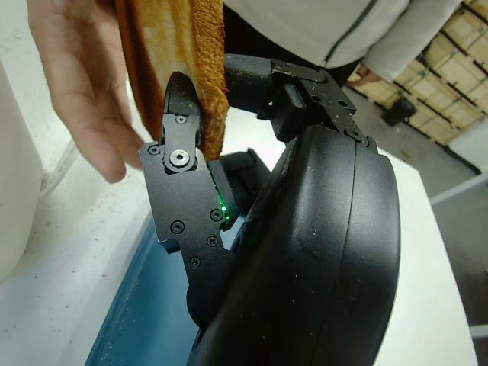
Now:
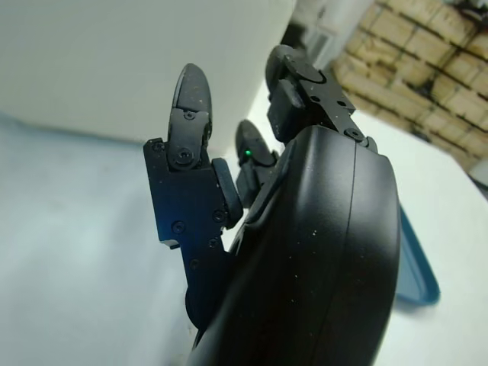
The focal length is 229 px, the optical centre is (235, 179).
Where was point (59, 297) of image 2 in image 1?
out of view
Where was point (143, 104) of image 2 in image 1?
out of view
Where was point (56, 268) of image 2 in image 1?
out of view
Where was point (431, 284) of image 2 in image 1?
out of view
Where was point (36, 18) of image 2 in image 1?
out of view
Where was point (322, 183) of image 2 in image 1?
on the gripper
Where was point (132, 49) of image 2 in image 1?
out of view
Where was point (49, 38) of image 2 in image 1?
out of view
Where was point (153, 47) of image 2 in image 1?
out of view
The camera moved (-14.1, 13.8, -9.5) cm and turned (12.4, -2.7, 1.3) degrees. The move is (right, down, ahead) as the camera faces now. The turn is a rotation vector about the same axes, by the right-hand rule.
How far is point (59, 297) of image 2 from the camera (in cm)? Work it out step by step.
Match in image 1: out of view, so can't triangulate
Depth ≈ 16.5 cm
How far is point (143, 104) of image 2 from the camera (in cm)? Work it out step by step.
Match in image 1: out of view, so can't triangulate
Depth ≈ 23.3 cm
